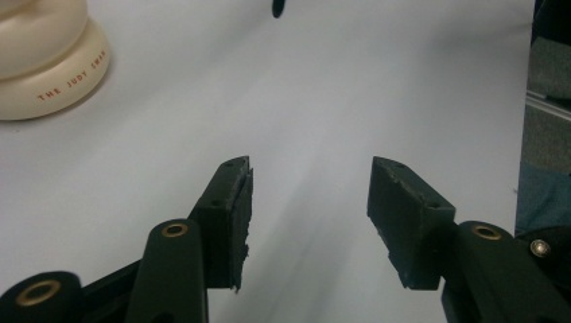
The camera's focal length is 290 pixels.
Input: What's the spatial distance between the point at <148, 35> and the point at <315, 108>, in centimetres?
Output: Around 16 cm
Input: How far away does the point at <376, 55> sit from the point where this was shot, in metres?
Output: Around 0.25 m
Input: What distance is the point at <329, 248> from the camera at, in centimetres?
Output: Around 16 cm
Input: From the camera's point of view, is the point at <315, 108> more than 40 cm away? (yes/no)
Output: No
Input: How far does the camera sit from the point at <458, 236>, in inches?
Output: Around 3 in
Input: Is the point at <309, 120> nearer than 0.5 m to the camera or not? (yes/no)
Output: Yes
